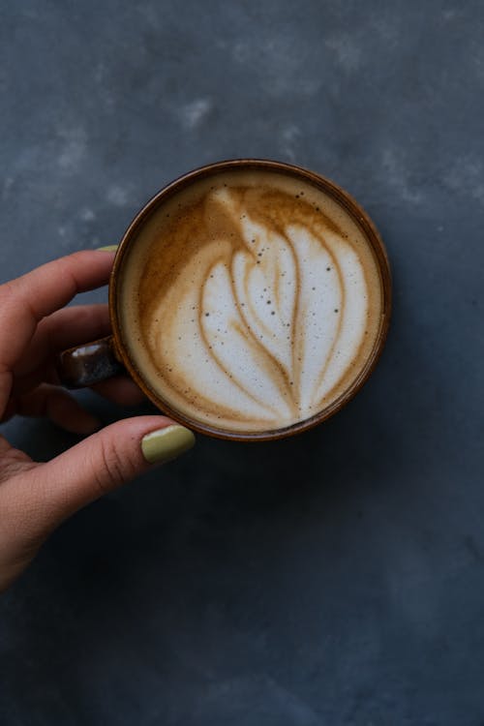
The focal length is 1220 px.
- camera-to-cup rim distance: 39.1 centimeters
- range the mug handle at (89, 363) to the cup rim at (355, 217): 9.9 centimeters
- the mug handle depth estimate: 40.0 centimeters
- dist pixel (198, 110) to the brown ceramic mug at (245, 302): 8.6 centimeters
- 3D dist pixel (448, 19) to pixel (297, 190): 9.8 centimeters
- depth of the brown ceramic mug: 40.3 centimeters
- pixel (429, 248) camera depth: 44.1 centimeters
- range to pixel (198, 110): 44.7 centimeters
